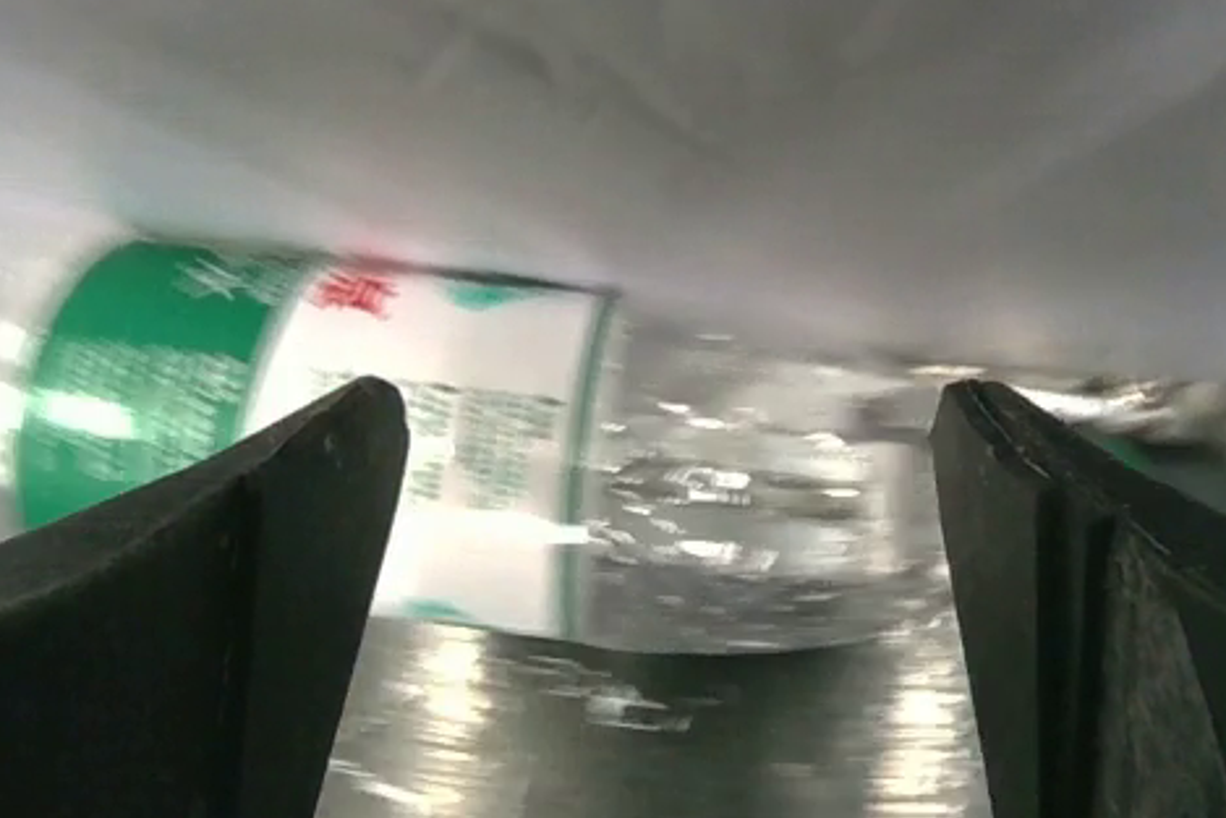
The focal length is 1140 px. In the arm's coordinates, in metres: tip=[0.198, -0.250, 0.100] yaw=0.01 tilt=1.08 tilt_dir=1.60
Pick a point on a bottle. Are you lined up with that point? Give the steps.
Bottle: pixel (667, 495)
Going straight down, the gripper lands at: (687, 430)
Error right in the image ≈ -0.004 m
Error up in the image ≈ -0.011 m
Image right, in the arm's axes = (cos(yaw), sin(yaw)) = (cos(0.01), sin(0.01)) = (1.000, 0.010)
Image up, in the arm's axes = (-sin(yaw), cos(yaw)) = (-0.010, 1.000)
Move = error right × image right + error up × image up = -0.004 × (1.000, 0.010) + (-0.011) × (-0.010, 1.000) = (-0.004, -0.011) m
Target = tip + move = (0.198, -0.250) + (-0.004, -0.011) = (0.194, -0.261) m
Distance to move = √((-0.004)² + (-0.011)²) = 0.012 m
Lined up (within 0.02 m)? 0.012 < 0.02, so yes
